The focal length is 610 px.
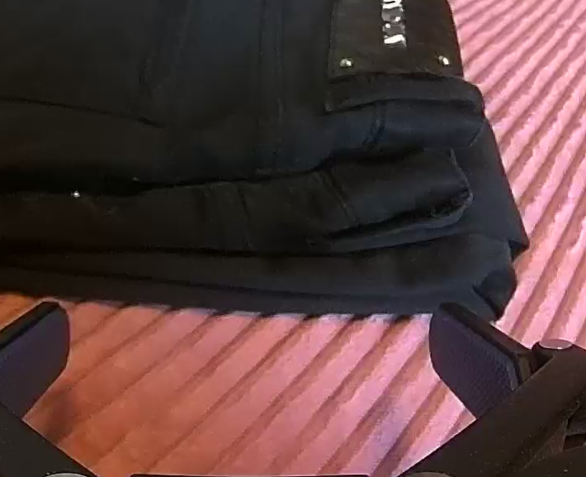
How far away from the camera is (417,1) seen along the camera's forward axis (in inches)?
12.07

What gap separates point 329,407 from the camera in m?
0.179

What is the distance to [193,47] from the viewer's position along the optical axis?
0.899 ft

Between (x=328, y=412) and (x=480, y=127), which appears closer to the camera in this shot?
(x=328, y=412)

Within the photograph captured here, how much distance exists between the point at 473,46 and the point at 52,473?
0.380 meters

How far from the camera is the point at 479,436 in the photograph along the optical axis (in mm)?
72

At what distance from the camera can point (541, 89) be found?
0.347 meters

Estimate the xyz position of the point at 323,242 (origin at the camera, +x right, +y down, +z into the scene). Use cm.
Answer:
(1.0, 0.1, 21.1)

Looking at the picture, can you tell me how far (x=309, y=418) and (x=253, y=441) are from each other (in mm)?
18

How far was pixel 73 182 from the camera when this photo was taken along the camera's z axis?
0.708ft

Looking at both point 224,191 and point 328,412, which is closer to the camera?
point 328,412

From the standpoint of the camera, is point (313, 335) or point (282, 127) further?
point (282, 127)

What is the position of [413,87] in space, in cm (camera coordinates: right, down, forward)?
(5.2, -6.3, 25.5)

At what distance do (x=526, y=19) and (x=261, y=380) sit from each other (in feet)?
1.236

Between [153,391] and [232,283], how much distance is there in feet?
0.142

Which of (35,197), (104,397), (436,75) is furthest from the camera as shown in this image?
(436,75)

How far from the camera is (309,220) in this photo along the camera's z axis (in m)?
0.218

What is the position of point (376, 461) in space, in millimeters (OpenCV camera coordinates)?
(24, 63, 167)

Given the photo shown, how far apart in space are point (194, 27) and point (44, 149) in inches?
4.04

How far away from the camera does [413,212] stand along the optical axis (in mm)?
232

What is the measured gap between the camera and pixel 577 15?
457 mm

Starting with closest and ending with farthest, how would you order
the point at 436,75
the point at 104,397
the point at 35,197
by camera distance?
the point at 104,397
the point at 35,197
the point at 436,75

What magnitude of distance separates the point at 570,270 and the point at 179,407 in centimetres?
15.9
